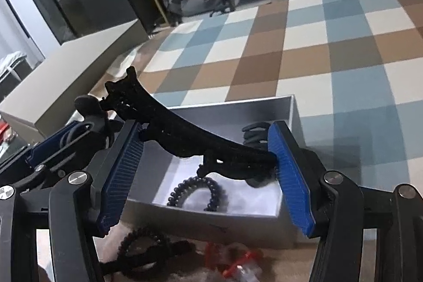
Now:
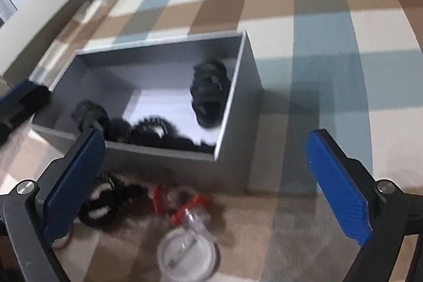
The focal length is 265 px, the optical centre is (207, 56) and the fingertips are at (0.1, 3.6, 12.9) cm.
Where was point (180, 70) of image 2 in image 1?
[227, 131]
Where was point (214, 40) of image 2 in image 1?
[260, 102]
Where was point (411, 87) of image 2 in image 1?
out of view
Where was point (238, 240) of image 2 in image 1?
out of view
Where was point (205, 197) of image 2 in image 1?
[255, 252]
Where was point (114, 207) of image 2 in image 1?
[160, 262]
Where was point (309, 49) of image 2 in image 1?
[348, 104]
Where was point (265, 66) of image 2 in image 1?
[307, 124]
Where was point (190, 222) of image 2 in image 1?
[242, 275]
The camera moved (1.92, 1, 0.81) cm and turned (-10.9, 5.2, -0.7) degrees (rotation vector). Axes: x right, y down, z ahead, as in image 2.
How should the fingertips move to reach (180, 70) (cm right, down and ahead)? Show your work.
Match in image 1: (227, 131)
Lens distortion: small
Corrected for the turn = (227, 131) rotated by (10.9, -5.2, 0.7) degrees = (202, 79)
Shift in x = 202 - 180 = 22 px
Pixels from centre = 202 - 207 = -5 px
Depth = (focal length * move right - pixels from centre * move ahead) / shift = (265 * 1.92 - (-5) * 0.81) / 22 = (508.8 - (-4.05)) / 22 = 512.85 / 22 = 23.3 cm
Right of the camera = (x - centre x) * depth / focal length = (180 - 207) * 23.3 / 265 = -2.4 cm
Down from the camera = (y - centre y) * depth / focal length = (70 - 56) * 23.3 / 265 = 1.2 cm
Offset = (right, down, depth) - fingertips = (-2.4, 1.2, 23.3) - (0.1, 3.6, 12.9) = (-2.5, -2.4, 10.4) cm
Is that point where the fingertips would close? no
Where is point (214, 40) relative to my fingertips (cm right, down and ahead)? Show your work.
Match in image 1: (260, 102)
Lens distortion: too large to triangulate
Depth by eye ≈ 20.0 cm
Right of the camera = (x - centre x) * depth / focal length = (214 - 207) * 20.0 / 265 = 0.5 cm
Down from the camera = (y - centre y) * depth / focal length = (40 - 56) * 20.0 / 265 = -1.2 cm
Offset = (right, down, depth) - fingertips = (0.5, -1.2, 20.0) - (0.1, 3.6, 12.9) = (0.4, -4.8, 7.1) cm
Is that point where the fingertips would close? no
